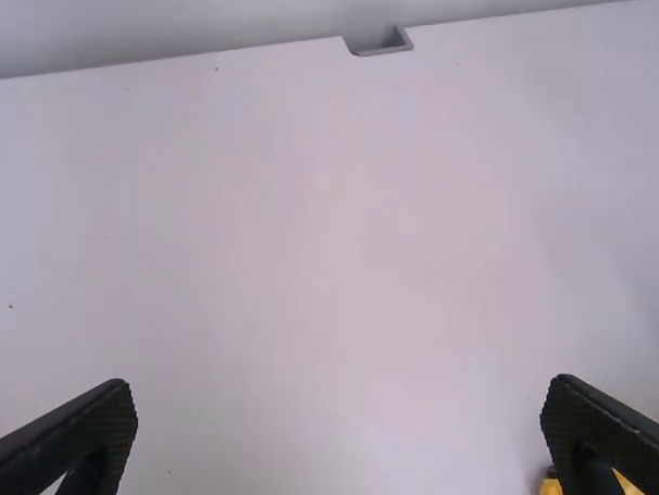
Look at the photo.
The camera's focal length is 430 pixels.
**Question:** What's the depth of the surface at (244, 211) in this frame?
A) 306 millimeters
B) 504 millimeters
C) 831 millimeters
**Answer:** A)

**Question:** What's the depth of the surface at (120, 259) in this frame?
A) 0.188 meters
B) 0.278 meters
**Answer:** B)

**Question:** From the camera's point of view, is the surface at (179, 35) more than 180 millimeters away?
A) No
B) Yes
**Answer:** B)

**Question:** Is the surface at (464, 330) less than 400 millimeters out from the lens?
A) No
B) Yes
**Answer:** B)

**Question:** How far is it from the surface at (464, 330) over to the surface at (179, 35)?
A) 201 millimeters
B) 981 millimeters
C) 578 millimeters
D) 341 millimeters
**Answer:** D)

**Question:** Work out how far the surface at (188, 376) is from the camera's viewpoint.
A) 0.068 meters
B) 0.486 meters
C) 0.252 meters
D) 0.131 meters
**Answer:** C)

